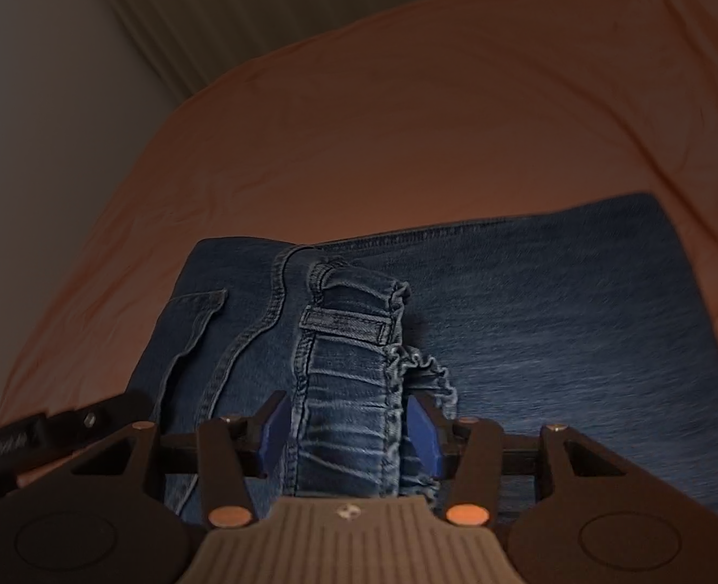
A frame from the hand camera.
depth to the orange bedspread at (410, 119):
41 centimeters
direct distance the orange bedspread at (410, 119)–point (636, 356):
34 centimeters
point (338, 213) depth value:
36 centimeters
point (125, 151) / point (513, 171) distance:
153 centimeters
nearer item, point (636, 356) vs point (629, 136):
point (636, 356)
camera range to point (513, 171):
30 centimeters
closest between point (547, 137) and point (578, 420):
point (578, 420)
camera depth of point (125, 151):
133 centimeters
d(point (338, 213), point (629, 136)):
27 centimeters
